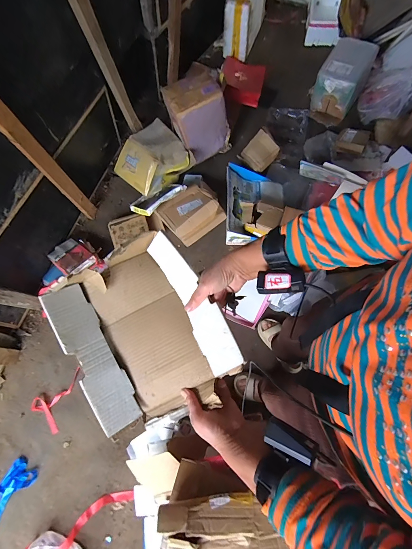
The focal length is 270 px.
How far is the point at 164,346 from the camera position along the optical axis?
0.49 m

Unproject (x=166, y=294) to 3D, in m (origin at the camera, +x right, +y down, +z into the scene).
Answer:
(-0.075, 0.040, 0.512)

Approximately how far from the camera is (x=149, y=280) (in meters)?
0.51

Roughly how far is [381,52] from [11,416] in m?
2.82

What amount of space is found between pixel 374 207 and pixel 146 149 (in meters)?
1.33

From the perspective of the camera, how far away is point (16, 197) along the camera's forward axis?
1.08m

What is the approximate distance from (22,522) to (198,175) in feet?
5.87

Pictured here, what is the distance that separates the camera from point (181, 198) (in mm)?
1355

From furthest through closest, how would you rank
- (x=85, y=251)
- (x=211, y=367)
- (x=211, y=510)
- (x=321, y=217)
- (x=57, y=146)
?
(x=85, y=251), (x=57, y=146), (x=211, y=510), (x=211, y=367), (x=321, y=217)

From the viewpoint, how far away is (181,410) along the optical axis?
1.542 ft

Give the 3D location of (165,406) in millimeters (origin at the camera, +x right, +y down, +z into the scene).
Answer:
(-74, 246, 486)

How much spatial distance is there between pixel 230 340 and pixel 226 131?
138.3 centimetres

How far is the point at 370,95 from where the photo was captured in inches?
59.40

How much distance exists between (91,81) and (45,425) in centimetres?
151.6

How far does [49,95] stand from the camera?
1.07 m

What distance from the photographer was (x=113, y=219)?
146.1cm

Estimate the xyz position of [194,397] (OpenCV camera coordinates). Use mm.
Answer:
(-20, 216, 456)

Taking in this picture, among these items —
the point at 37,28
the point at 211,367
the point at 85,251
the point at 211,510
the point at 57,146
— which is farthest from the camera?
the point at 85,251

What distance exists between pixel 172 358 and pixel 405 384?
0.36m

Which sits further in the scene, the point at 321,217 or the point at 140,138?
the point at 140,138

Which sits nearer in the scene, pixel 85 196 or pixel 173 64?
pixel 85 196

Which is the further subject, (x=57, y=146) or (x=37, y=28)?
(x=57, y=146)

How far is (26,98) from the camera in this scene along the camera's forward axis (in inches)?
39.42
